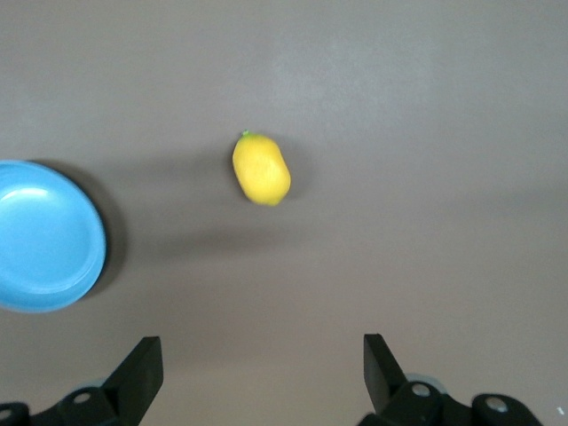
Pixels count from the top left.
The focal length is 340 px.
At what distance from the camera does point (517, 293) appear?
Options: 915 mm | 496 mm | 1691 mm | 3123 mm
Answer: 496 mm
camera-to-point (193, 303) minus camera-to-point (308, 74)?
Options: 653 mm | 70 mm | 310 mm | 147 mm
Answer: 70 mm
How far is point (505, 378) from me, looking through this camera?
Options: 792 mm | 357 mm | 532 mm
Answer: 532 mm
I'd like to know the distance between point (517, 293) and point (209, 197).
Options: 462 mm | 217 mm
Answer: 462 mm
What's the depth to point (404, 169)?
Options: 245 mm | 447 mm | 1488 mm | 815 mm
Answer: 447 mm
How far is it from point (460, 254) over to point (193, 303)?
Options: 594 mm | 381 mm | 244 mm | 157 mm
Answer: 381 mm
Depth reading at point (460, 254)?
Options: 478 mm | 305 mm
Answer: 478 mm
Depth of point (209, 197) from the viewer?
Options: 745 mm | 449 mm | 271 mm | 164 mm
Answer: 449 mm
